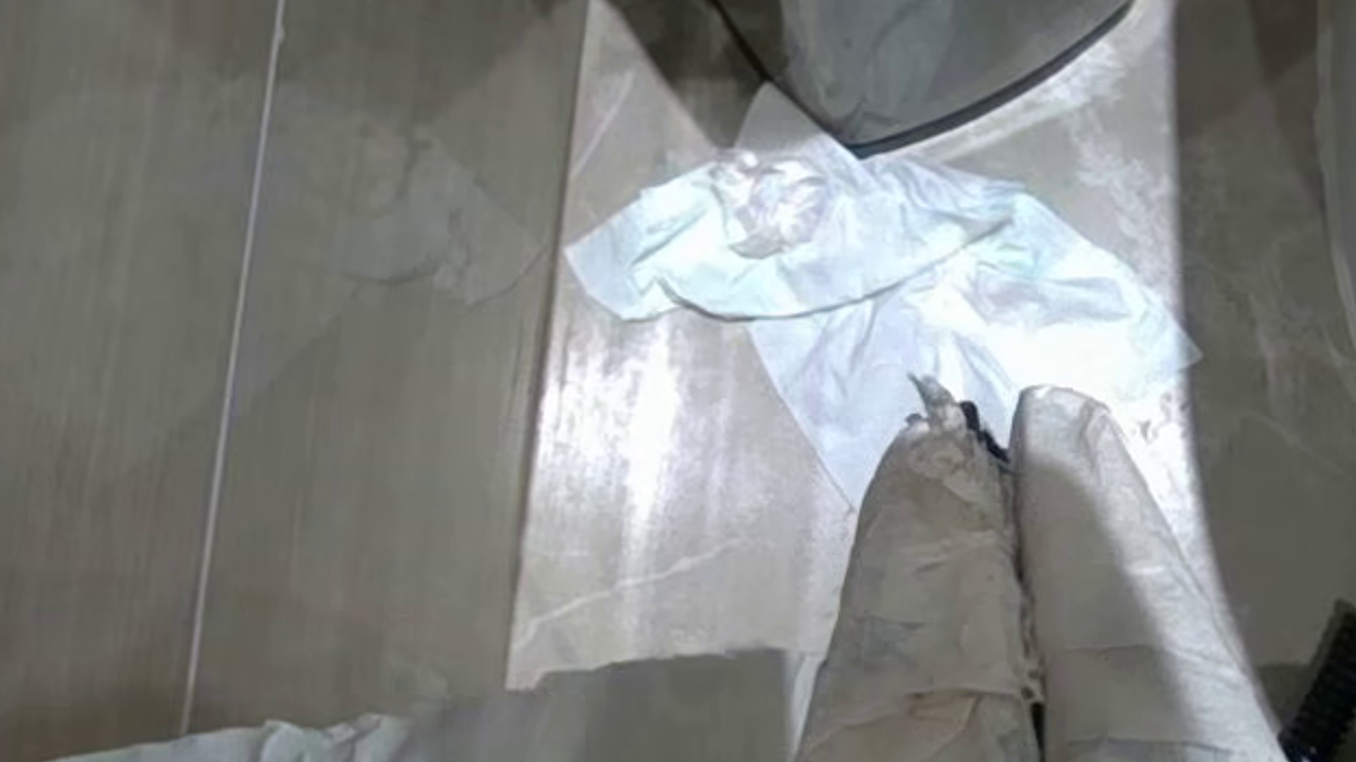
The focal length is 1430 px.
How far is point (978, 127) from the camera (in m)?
0.650
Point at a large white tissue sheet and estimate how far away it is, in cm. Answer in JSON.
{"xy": [897, 271], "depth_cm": 63.0}
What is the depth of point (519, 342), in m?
0.601
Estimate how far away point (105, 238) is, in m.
0.305
